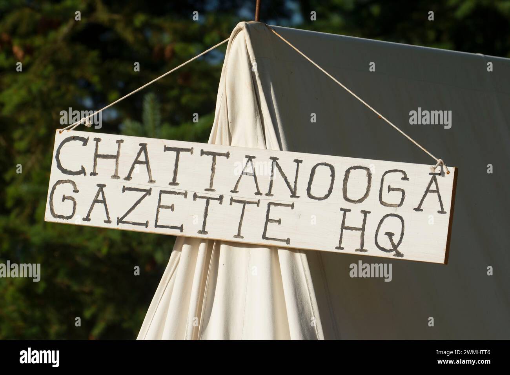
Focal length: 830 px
the wooden sign near column 253, row 195 max extent (m):
0.9
range to the wooden sign near column 253, row 195 (m):
1.8
